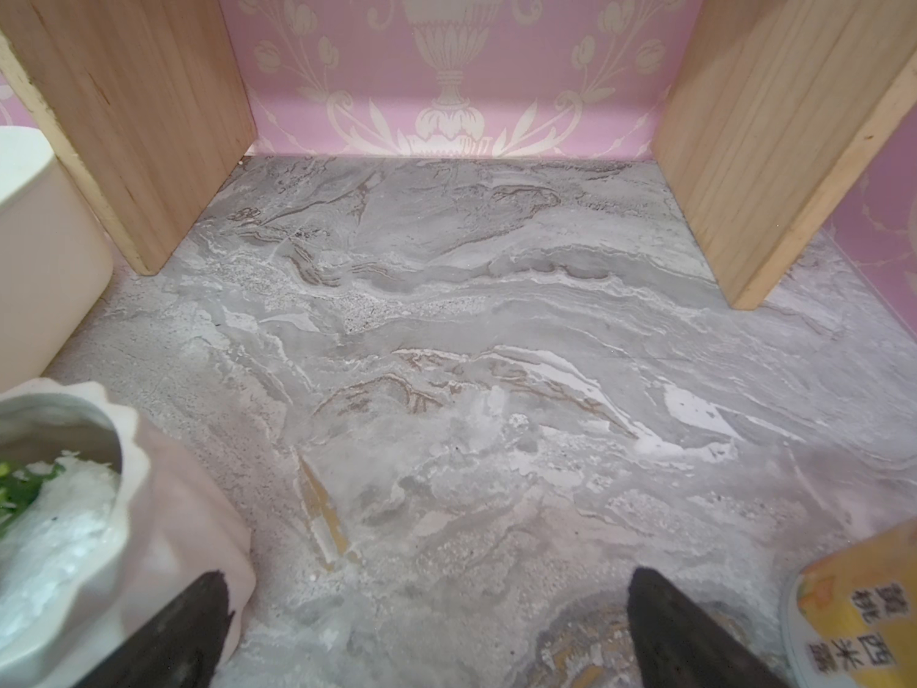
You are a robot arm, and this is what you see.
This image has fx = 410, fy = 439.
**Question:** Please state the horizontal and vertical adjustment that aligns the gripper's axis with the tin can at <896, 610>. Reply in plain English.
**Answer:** Aligning the claw with the tin can at <896, 610> in the gripper's own frame takes 13.0 centimetres right and 2.1 centimetres down.

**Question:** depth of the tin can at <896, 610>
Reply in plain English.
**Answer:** As far as I can tell, the tin can at <896, 610> is 11.3 centimetres from the camera.

